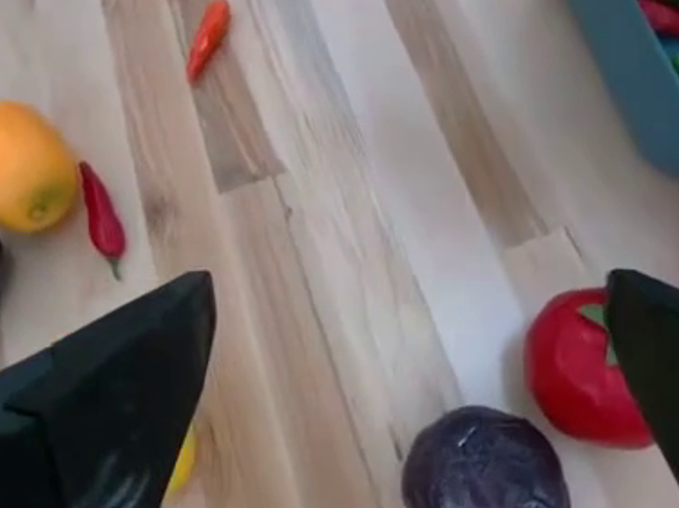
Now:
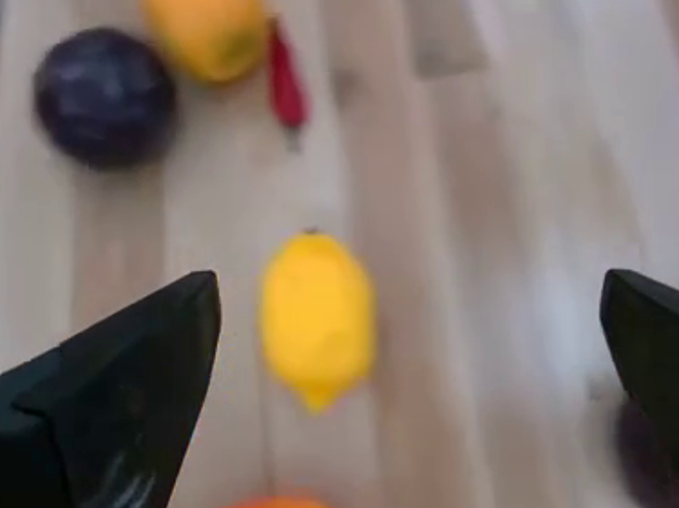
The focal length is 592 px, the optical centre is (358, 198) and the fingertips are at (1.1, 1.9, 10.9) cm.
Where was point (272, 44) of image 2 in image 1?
[85, 187]
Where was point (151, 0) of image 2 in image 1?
out of view
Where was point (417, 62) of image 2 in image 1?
[217, 177]
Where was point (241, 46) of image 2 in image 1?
[50, 196]
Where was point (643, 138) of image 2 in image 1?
[418, 213]
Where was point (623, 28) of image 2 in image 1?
[393, 116]
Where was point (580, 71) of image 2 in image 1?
[359, 161]
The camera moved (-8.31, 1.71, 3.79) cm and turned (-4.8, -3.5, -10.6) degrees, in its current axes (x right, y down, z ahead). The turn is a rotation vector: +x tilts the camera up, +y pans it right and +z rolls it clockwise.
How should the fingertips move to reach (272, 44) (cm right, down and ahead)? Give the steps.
Same point in image 1: (85, 187)
Lens distortion: small
With the camera's turn undone = (85, 187) rotated by (4.8, 3.5, 10.6) degrees = (136, 92)
Parallax in x = 136 - 272 = -136 px
Pixels from centre = 136 - 358 = -222 px
Depth = (focal length * move right - pixels from centre * move ahead) / parallax = (592 * (-8.31) - (-222) * 3.79) / (-136) = (-4919.52 - (-841.38)) / (-136) = -4078.14 / (-136) = 30.0 cm
Right of the camera = (x - centre x) * depth / focal length = (272 - 358) * 30.0 / 592 = -4.4 cm
Down from the camera = (y - centre y) * depth / focal length = (44 - 198) * 30.0 / 592 = -7.8 cm
From the fingertips = (right, down, depth) - fingertips = (-4.4, -7.8, 30.0) - (1.1, 1.9, 10.9) = (-5.5, -9.7, 19.1) cm
Between the fingers? no
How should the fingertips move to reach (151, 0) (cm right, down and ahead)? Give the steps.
Same point in image 1: out of view, so can't triangulate
Estimated depth: about 26.6 cm
Right of the camera = (x - centre x) * depth / focal length = (151 - 358) * 26.6 / 592 = -9.3 cm
Down from the camera = (y - centre y) * depth / focal length = (0 - 198) * 26.6 / 592 = -8.9 cm
From the fingertips = (right, down, depth) - fingertips = (-9.3, -8.9, 26.6) - (1.1, 1.9, 10.9) = (-10.4, -10.8, 15.7) cm
Between the fingers? no
